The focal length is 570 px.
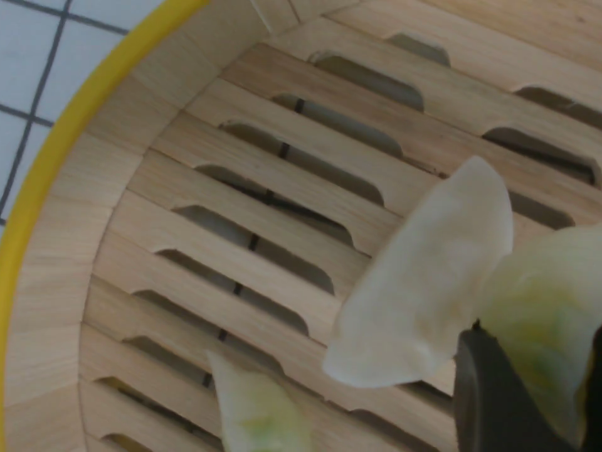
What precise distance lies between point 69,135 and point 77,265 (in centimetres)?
4.4

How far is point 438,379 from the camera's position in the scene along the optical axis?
15.1cm

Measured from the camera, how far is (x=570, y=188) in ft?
0.487

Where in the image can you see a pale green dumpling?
[559,283]

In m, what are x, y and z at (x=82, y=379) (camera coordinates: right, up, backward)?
(-0.065, -0.045, -0.170)

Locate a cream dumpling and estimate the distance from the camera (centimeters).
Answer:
(433, 283), 14.4 centimeters

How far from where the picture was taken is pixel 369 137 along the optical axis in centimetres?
16.4

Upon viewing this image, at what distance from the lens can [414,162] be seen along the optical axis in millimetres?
159

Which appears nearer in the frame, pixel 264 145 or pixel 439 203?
pixel 439 203

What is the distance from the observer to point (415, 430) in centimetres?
15.1

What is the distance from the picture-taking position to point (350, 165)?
16.1 centimetres

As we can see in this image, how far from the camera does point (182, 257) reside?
172mm

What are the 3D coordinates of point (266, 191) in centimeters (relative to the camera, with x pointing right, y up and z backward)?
(-1.0, 1.0, -17.0)

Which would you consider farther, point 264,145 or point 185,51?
point 264,145

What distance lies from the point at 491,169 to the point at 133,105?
9.4 cm

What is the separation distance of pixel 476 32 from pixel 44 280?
132 mm

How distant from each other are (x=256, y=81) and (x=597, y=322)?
10.9 centimetres

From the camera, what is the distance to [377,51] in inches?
6.29
